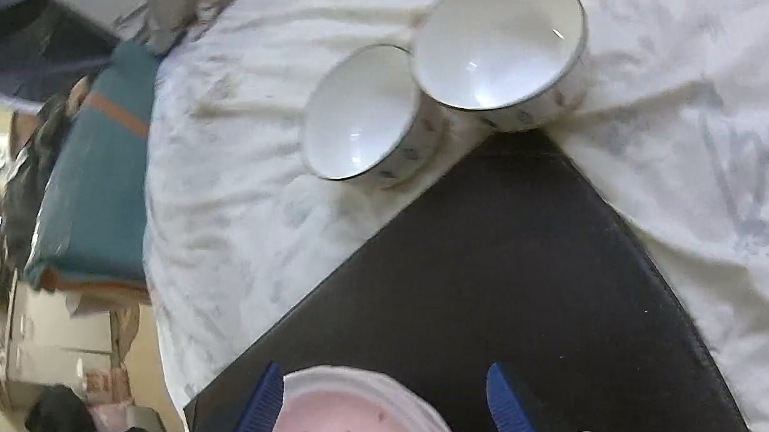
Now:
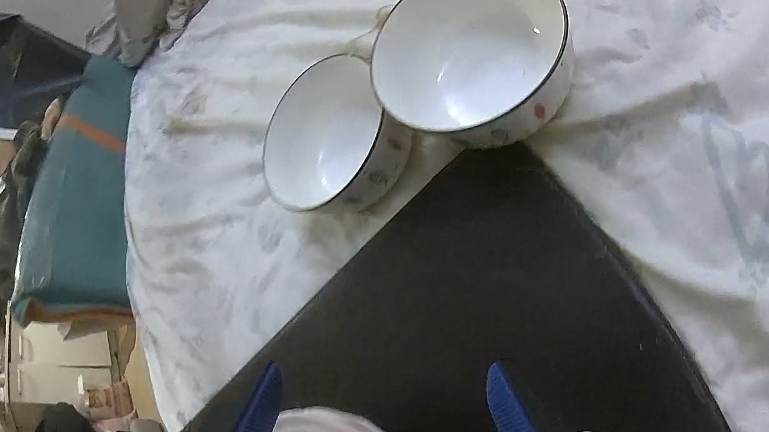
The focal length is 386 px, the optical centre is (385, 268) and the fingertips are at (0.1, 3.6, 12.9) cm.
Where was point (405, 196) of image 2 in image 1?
[433, 176]
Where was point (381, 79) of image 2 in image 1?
[422, 65]
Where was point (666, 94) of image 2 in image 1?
[669, 91]
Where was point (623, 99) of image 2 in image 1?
[632, 94]
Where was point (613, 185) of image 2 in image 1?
[621, 168]
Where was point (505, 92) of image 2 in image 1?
[532, 81]
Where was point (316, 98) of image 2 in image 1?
[353, 83]
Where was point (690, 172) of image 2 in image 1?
[689, 156]
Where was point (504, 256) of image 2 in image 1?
[522, 229]
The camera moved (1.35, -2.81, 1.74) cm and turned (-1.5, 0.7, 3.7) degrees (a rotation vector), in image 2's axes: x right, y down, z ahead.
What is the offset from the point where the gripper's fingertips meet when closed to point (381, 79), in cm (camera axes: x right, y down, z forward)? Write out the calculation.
Match in image 1: (422, 65)
Lens distortion: too large to triangulate
Depth by eye ≈ 19.7 cm
Right of the camera ≈ -0.2 cm
Down from the camera ≈ -10.5 cm
Offset = (right, down, depth) − fingertips = (-0.2, -10.5, 19.7) − (0.1, 3.6, 12.9) = (-0.3, -14.1, 6.8) cm
Between the fingers? no
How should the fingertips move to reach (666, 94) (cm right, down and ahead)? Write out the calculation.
Match in image 1: (669, 91)
Lens distortion: too large to triangulate
Depth by eye ≈ 13.3 cm
Right of the camera ≈ 13.4 cm
Down from the camera ≈ -8.3 cm
Offset = (right, down, depth) − fingertips = (13.4, -8.3, 13.3) − (0.1, 3.6, 12.9) = (13.3, -11.9, 0.4) cm
Between the fingers? no
